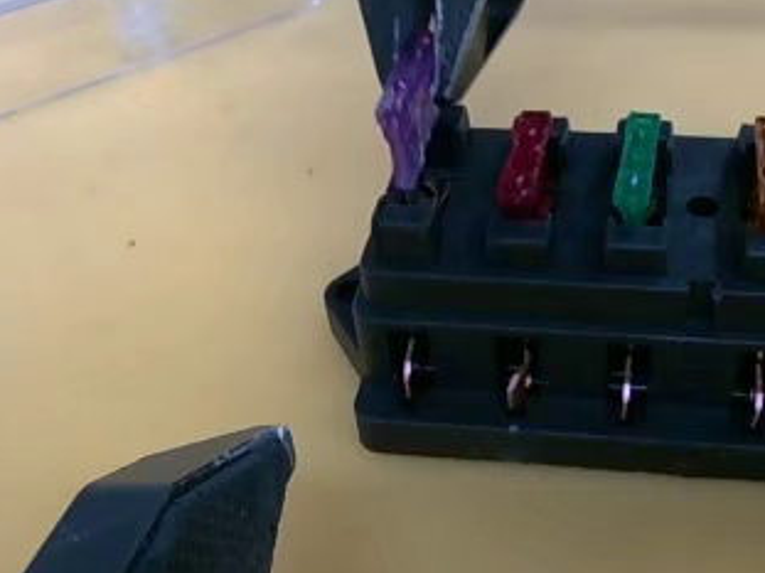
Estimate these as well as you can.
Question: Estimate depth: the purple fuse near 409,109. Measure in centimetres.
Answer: 12.9

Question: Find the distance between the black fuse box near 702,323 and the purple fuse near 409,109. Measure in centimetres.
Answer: 4.8

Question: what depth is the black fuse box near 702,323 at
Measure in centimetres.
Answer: 13.0

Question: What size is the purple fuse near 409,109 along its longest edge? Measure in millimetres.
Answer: 19

